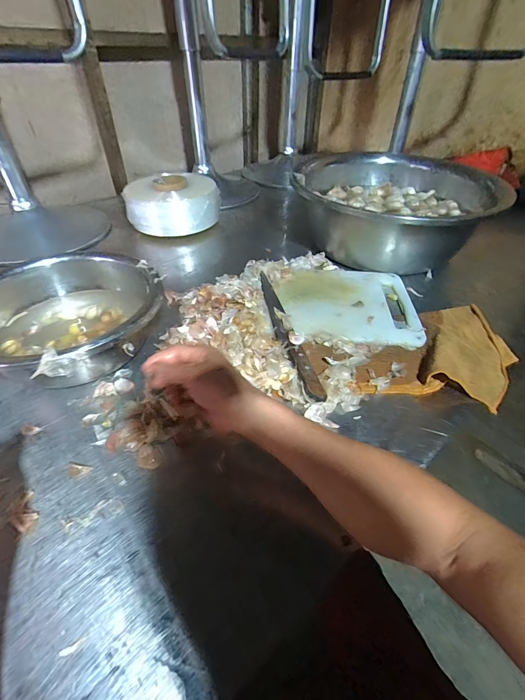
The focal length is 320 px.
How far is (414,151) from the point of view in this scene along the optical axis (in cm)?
129.4

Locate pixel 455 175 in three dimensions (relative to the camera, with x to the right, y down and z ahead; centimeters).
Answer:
(47.4, -42.9, 79.5)

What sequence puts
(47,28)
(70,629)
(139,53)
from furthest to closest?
(139,53), (47,28), (70,629)

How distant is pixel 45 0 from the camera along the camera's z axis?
31.97 inches

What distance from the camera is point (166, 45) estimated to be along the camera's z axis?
1.056 metres

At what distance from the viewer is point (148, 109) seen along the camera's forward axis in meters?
1.116

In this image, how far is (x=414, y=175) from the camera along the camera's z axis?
0.828 metres

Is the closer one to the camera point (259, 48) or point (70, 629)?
point (70, 629)

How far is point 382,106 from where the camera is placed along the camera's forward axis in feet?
4.161

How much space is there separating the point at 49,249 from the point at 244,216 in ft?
1.814

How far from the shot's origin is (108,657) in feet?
0.894

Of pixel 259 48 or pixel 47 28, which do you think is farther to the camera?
pixel 259 48

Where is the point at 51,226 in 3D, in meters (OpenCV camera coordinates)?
(-0.572, -0.335, 0.875)

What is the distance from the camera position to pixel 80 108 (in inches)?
39.33

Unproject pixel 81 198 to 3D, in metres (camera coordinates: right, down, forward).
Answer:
(-0.633, -0.528, 1.129)

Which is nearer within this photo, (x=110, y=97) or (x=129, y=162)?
(x=110, y=97)

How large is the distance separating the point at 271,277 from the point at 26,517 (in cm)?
55.1

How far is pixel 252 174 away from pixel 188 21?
24.73 inches

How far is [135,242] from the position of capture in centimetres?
87.5

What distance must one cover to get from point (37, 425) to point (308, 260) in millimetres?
606

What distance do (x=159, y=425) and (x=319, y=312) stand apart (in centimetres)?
36.4

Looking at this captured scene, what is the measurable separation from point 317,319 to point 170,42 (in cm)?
112.0

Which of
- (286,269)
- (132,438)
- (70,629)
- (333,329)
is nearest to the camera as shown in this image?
(70,629)
